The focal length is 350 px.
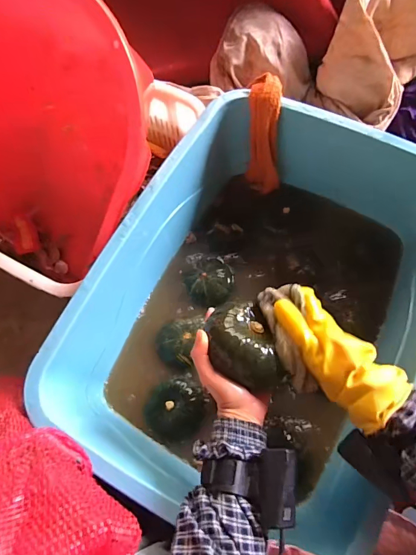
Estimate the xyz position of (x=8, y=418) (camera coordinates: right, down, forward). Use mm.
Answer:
(-230, 164, 415)

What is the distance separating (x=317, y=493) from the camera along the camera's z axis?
1.601 ft

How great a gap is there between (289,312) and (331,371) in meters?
0.078

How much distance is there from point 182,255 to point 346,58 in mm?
498

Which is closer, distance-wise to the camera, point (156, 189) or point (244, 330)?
point (244, 330)

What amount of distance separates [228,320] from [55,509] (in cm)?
24.3

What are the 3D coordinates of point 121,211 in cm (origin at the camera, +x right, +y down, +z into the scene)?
(-13.4, -10.4, 56.6)

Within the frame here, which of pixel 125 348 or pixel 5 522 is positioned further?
pixel 125 348

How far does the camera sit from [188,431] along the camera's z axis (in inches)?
21.82

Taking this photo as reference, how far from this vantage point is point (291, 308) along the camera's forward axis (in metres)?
0.401

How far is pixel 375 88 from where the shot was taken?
0.691 m

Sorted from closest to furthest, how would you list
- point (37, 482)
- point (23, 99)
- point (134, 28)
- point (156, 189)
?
point (37, 482) → point (156, 189) → point (23, 99) → point (134, 28)

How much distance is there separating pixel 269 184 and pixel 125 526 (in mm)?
582

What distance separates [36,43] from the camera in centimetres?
66.7

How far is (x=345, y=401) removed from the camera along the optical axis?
1.198 ft

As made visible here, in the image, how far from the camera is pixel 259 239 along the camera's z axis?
0.695m

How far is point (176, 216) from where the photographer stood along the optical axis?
618mm

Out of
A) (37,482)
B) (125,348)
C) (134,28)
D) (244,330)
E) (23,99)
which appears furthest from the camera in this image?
(134,28)

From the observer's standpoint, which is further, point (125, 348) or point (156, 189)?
point (125, 348)

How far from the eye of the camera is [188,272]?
2.181 feet

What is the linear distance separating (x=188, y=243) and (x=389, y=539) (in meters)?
0.534

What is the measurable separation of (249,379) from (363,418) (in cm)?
12.5

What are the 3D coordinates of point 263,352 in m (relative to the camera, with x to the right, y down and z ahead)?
(0.063, 0.085, 0.390)
